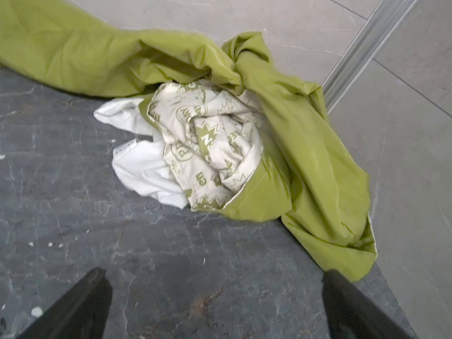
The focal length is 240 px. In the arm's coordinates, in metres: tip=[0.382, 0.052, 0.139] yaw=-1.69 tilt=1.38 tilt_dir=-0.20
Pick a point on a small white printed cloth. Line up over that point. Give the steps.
Small white printed cloth: pixel (214, 140)
Where the gripper would land: below the picture
Offset right in the picture ≈ 0.022 m
Offset up in the picture ≈ 0.157 m
Picture right, in the arm's axes = (cos(yaw), sin(yaw)) = (cos(-1.69), sin(-1.69)) = (-0.119, -0.993)
Picture up, in the arm's axes = (-sin(yaw), cos(yaw)) = (0.993, -0.119)
Move = offset right × picture right + offset up × picture up = 0.022 × (-0.119, -0.993) + 0.157 × (0.993, -0.119) = (0.153, -0.041) m
New position = tip + move = (0.382, 0.052) + (0.153, -0.041) = (0.535, 0.011) m
Distance to move = √(0.153² + (-0.041)²) = 0.158 m
Lined up before the move (within 0.02 m)? 0.158 ≥ 0.02, so no
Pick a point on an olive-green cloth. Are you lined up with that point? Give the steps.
Olive-green cloth: pixel (56, 40)
Where the gripper would land: below the picture
Offset right in the picture ≈ -0.179 m
Offset up in the picture ≈ 0.259 m
Picture right, in the arm's axes = (cos(yaw), sin(yaw)) = (cos(-1.69), sin(-1.69)) = (-0.119, -0.993)
Picture up, in the arm's axes = (-sin(yaw), cos(yaw)) = (0.993, -0.119)
Move = offset right × picture right + offset up × picture up = -0.179 × (-0.119, -0.993) + 0.259 × (0.993, -0.119) = (0.278, 0.147) m
New position = tip + move = (0.382, 0.052) + (0.278, 0.147) = (0.660, 0.199) m
Distance to move = √(0.278² + 0.147²) = 0.314 m
Lined up (within 0.02 m)? 0.314 ≥ 0.02, so no
